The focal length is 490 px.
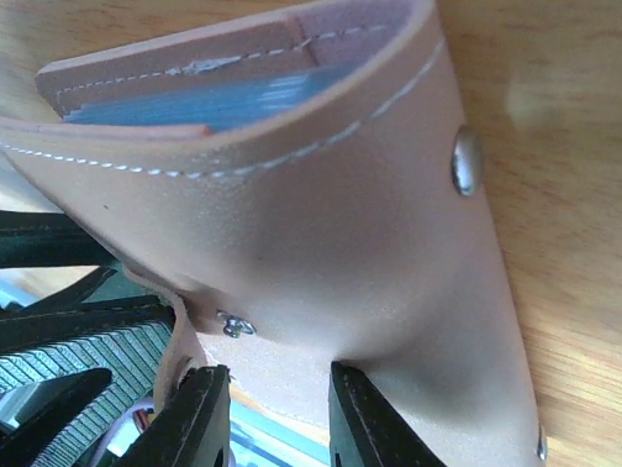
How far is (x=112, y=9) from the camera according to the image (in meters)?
0.064

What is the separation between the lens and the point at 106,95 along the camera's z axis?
0.073 metres

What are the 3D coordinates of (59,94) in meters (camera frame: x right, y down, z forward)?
(-0.043, -0.024, 0.079)

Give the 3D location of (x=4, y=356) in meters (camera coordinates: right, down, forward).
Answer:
(-0.051, 0.021, 0.078)

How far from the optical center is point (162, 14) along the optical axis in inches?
2.39

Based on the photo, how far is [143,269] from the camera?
0.093 m

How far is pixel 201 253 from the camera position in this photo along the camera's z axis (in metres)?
0.070

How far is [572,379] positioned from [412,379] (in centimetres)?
2.8

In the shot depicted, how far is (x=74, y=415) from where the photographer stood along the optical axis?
0.095m

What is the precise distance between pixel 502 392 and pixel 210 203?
59mm

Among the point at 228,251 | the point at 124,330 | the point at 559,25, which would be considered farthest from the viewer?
the point at 124,330

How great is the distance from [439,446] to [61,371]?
0.075 m

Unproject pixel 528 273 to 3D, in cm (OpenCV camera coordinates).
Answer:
(3.0, 0.6, 7.0)

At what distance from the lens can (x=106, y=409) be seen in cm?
9.8

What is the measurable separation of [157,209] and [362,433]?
0.139ft

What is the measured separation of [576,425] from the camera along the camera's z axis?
99 millimetres

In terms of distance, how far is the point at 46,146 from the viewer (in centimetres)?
6.5

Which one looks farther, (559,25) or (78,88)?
(78,88)

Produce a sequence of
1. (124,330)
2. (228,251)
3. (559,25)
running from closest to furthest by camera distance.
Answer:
(559,25)
(228,251)
(124,330)

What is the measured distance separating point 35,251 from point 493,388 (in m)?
0.098

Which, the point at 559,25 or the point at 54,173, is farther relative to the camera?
the point at 54,173

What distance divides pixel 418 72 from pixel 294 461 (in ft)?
1.044
